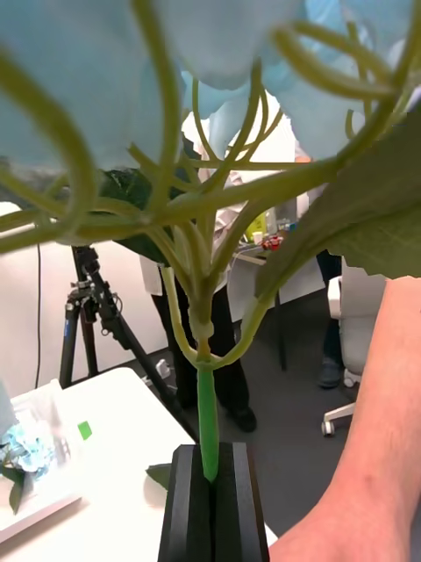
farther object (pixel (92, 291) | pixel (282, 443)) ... Pixel (282, 443).
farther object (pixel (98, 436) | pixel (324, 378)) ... Pixel (324, 378).
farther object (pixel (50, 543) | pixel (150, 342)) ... Pixel (150, 342).
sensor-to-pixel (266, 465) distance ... 1.51 m.
